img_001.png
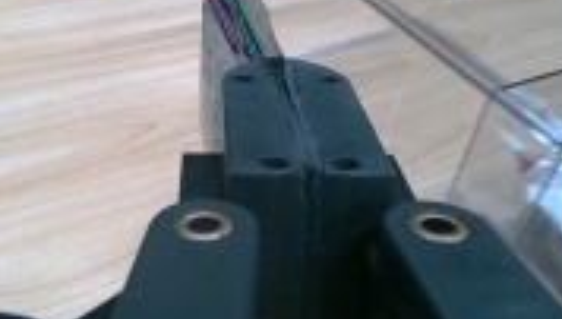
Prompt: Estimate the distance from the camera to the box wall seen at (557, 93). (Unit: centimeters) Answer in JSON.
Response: {"estimate_cm": 24}

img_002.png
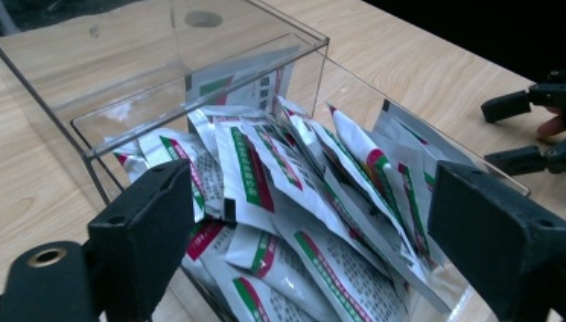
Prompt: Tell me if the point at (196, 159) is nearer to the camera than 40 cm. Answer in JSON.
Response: {"estimate": true}

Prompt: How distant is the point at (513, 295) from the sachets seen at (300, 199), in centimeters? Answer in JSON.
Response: {"estimate_cm": 7}

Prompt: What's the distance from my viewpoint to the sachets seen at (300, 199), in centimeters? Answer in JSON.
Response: {"estimate_cm": 12}

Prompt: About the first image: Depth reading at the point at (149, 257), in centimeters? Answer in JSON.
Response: {"estimate_cm": 7}

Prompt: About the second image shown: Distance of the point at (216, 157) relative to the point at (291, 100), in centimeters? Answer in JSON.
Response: {"estimate_cm": 7}

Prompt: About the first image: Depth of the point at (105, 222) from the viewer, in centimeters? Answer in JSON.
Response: {"estimate_cm": 29}

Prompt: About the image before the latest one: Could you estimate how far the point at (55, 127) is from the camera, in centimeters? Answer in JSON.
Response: {"estimate_cm": 33}

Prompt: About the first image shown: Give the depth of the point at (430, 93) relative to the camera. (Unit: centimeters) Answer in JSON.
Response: {"estimate_cm": 23}

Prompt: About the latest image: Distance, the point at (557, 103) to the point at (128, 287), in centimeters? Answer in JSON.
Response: {"estimate_cm": 37}

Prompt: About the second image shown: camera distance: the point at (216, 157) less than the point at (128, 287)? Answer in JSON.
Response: {"estimate": false}

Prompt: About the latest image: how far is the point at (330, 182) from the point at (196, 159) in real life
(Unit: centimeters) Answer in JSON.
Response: {"estimate_cm": 7}

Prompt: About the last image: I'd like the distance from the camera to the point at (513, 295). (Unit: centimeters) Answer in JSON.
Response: {"estimate_cm": 7}

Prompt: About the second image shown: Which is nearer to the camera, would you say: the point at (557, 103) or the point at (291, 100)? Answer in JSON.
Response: {"estimate": "point at (291, 100)"}

